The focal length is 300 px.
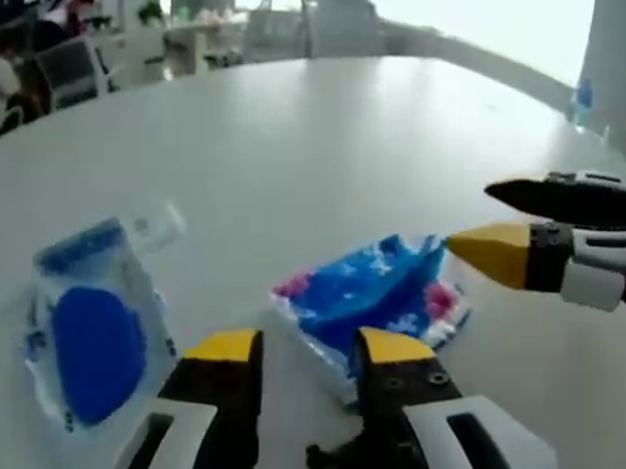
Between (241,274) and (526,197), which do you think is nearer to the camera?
(526,197)

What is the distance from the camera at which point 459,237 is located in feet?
0.465

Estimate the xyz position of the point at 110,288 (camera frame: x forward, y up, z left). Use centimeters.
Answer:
(19.7, -4.7, 15.7)

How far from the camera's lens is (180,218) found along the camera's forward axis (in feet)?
0.936

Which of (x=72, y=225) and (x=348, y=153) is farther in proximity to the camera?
(x=348, y=153)

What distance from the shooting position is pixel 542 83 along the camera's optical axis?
1232mm

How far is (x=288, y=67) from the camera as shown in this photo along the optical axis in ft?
2.636

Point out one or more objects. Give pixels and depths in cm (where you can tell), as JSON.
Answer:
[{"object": "blue packet", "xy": [377, 291], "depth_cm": 19.5}, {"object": "clear pouch", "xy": [97, 322]}]

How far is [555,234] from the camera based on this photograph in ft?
0.356

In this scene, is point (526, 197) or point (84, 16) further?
point (84, 16)

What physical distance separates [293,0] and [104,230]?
3.362 meters

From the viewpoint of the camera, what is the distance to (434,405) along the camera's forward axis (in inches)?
2.66

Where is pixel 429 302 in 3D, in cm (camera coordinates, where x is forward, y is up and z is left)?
(22.8, -5.7, -9.4)

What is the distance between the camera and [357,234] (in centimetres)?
29.2

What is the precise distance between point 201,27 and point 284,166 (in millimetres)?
3083

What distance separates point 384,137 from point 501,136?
0.327 meters

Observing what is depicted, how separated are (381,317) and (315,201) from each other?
0.528 feet

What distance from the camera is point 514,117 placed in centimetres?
71.6
